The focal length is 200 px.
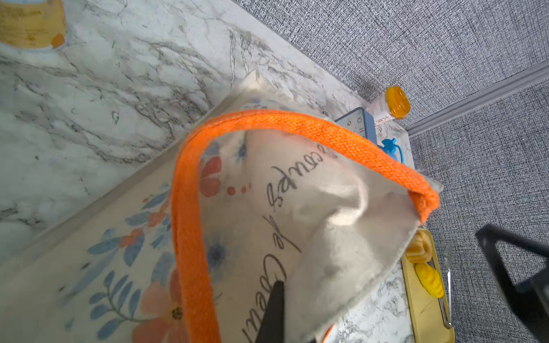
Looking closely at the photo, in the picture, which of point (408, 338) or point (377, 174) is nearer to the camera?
point (377, 174)

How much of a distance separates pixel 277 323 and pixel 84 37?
0.388 meters

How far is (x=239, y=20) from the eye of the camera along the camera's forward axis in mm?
449

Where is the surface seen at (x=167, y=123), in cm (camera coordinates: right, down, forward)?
(-15.6, -6.6, 30.4)

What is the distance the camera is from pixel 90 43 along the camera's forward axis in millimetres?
280

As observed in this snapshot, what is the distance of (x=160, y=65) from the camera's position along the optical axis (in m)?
0.324

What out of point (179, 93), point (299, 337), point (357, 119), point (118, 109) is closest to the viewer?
point (299, 337)

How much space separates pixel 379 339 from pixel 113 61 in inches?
25.88

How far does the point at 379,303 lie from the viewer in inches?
17.48

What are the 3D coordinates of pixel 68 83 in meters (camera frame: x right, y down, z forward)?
(-0.245, -0.098, 0.254)

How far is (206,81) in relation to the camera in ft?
1.185

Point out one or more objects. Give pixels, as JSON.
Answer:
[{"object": "cloth", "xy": [331, 242]}]

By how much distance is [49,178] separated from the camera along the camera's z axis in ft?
0.730

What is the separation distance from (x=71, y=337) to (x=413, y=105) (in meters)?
0.981

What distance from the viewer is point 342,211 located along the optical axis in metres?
0.106

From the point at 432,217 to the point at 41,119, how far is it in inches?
39.32

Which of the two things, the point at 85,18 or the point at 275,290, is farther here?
the point at 85,18

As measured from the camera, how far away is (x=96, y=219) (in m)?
0.231
